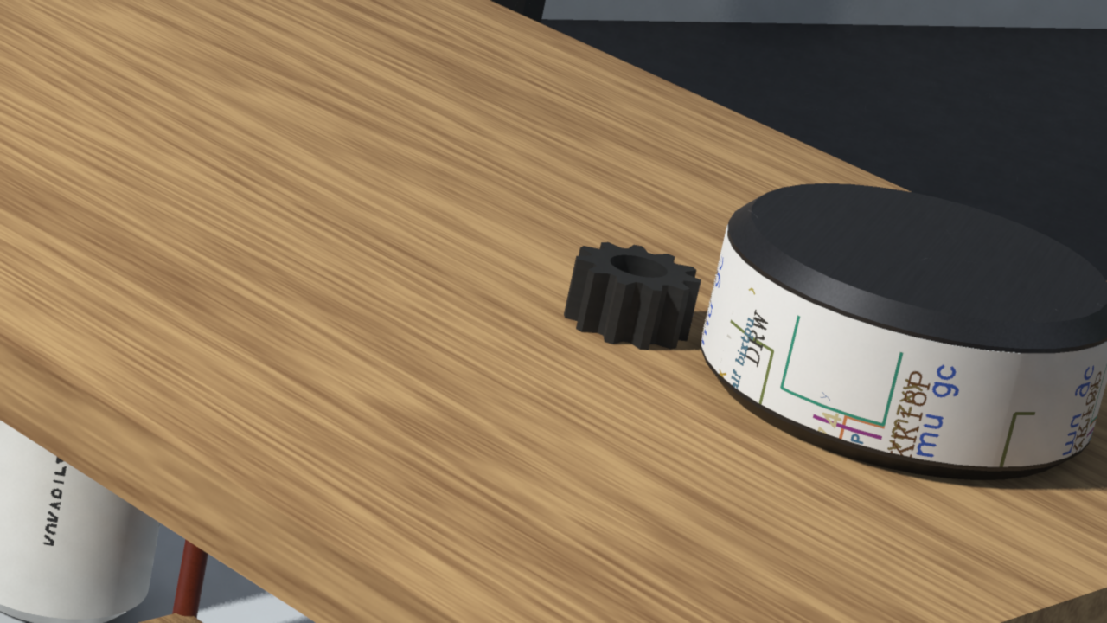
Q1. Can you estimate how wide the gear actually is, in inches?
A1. 1.1 inches

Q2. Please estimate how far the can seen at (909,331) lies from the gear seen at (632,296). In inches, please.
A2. 2.9 inches

